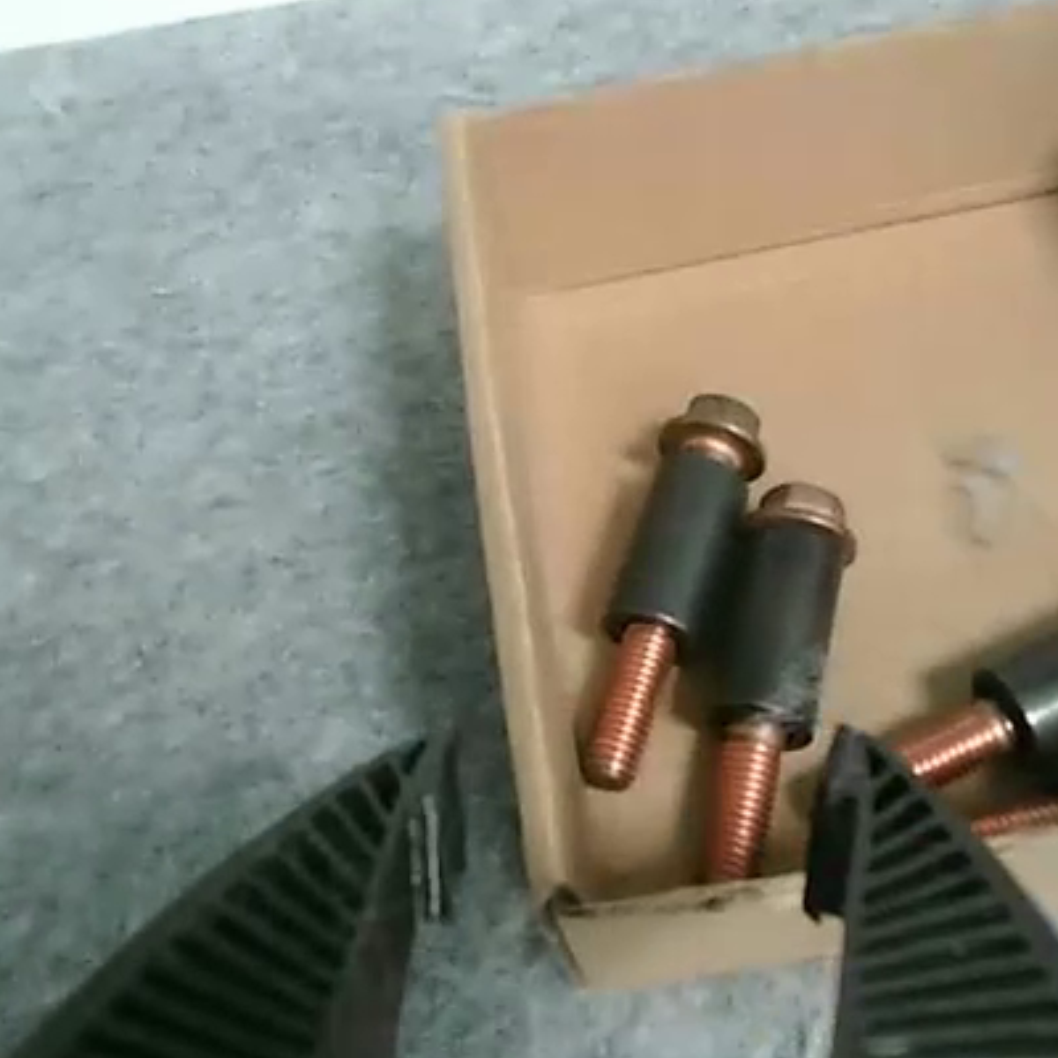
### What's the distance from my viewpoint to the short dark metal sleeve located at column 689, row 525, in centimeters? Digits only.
20.8

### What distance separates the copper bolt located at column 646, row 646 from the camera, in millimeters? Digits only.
199

